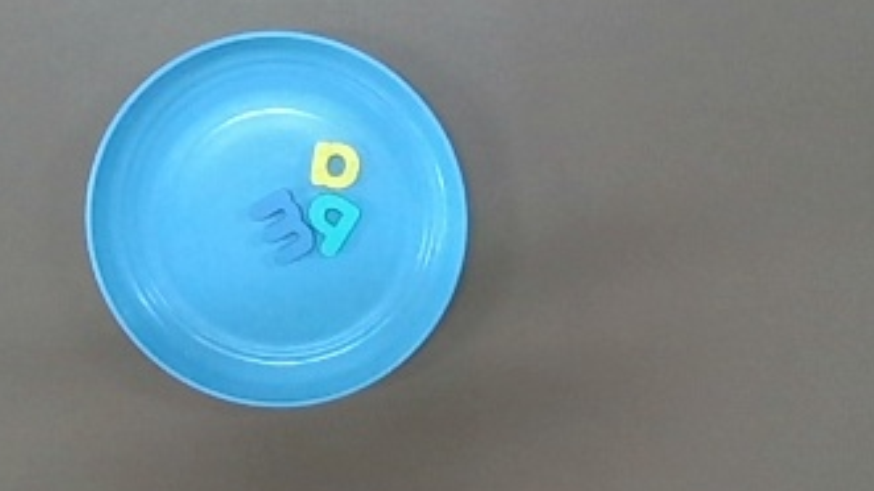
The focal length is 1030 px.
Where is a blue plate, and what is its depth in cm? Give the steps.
Pixel: (278, 212)
Endpoints: (143, 85), (410, 352)
Span in pixels = sqrt((410 - 143)^2 + (352 - 85)^2) = 378 px
Real span ≈ 19.5 cm
Distance = focal length * real span / span in pixels = 1030 * 19.5 / 378 = 53.1 cm
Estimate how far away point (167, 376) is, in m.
0.568
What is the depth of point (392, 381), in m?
0.573
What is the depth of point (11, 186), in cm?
54.4
